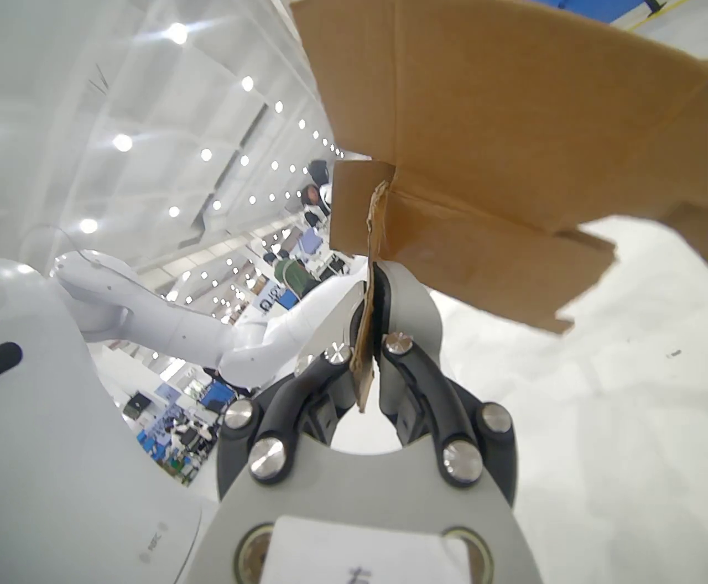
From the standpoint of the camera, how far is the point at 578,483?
21.7 cm

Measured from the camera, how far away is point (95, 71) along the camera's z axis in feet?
8.68

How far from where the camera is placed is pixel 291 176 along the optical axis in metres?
7.14

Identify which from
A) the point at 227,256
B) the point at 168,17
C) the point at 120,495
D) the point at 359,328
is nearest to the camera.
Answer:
the point at 359,328

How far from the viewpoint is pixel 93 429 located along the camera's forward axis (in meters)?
0.24

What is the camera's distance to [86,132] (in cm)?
295.4

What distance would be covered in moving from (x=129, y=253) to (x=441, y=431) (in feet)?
21.54

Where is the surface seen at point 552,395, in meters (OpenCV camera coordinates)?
(0.211, 0.132, 0.289)

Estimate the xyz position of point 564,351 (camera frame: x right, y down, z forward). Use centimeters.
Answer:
(24.1, 8.9, 31.3)

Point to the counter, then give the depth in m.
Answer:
(609, 386), 0.250 m

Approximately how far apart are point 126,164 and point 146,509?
5.19 metres

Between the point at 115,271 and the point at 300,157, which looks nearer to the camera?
the point at 115,271

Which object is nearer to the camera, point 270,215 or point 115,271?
point 115,271

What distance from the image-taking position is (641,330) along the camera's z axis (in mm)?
258

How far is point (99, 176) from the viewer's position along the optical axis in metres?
3.43

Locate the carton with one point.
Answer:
(487, 138)

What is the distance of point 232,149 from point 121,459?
6317mm

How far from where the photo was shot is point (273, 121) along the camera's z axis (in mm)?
5928

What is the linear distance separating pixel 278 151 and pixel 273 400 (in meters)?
7.71
